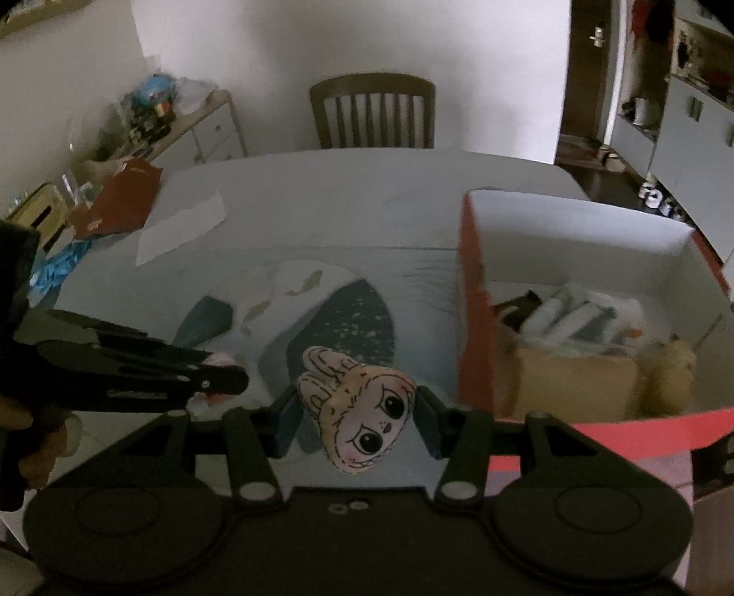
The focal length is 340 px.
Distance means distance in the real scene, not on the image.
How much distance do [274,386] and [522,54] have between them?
128.2 cm

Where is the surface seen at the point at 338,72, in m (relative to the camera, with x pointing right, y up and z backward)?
(-0.078, 0.864, -1.006)

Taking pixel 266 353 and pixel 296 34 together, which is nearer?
pixel 266 353

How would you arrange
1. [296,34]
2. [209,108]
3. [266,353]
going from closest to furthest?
1. [266,353]
2. [296,34]
3. [209,108]

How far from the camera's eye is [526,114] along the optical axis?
101.4 centimetres

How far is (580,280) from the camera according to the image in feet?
1.06

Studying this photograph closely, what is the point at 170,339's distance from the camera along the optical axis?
348 millimetres

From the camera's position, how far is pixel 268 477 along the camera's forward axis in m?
0.06

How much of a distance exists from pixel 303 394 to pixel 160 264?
0.43 metres

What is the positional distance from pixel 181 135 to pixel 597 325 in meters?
1.12

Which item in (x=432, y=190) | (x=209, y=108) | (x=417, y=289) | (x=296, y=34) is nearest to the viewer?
(x=417, y=289)

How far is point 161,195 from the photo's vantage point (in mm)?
600

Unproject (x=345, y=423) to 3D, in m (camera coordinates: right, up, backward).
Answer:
(-0.005, -0.040, -0.121)

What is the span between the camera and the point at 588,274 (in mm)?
314

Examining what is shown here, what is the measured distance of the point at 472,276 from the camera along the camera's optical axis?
24.4cm

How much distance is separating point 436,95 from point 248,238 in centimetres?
99.6

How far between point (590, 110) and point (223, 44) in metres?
2.85

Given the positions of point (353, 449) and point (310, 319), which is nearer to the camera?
point (353, 449)

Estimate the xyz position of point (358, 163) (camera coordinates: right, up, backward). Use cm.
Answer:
(-0.4, 25.9, -55.5)

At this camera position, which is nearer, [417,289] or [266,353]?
[266,353]

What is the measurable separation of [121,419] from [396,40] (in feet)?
4.14

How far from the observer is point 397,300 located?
0.35 meters

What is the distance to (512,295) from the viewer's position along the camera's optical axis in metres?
0.33
